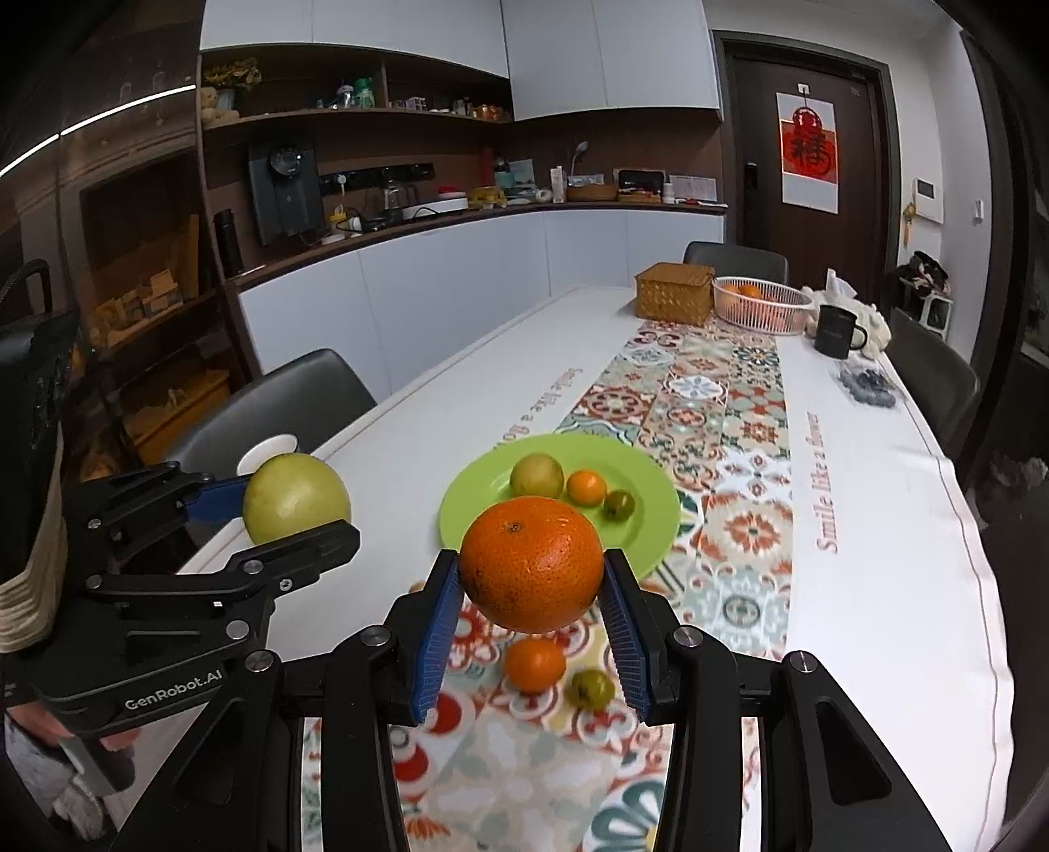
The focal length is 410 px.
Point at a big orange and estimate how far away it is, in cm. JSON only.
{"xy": [530, 554], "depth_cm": 10.0}
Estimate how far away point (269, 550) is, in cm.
11.1
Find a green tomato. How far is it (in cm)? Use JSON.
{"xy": [591, 687], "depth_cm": 21.7}
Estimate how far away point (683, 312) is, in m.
0.797
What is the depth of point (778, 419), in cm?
48.0
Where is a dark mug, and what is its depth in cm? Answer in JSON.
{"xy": [836, 326], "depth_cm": 61.1}
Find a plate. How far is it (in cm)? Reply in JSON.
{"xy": [646, 533], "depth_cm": 33.2}
